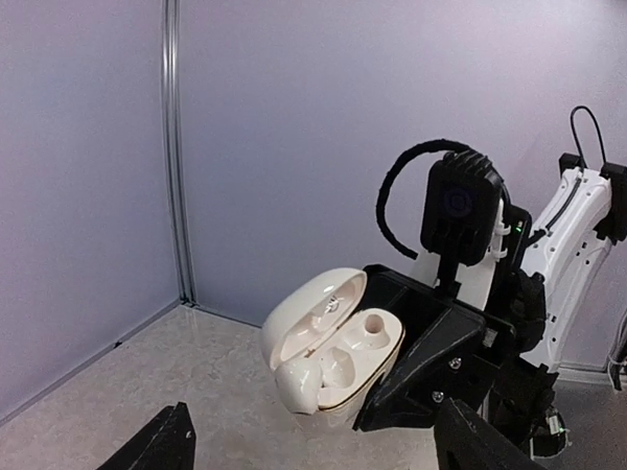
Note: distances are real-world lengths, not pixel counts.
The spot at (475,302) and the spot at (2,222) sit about 663 millimetres from each other.
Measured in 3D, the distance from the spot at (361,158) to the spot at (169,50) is 512 millimetres.
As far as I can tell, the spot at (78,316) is 625 millimetres from the camera.
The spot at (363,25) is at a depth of 589 millimetres.
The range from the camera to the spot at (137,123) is 715 millimetres.
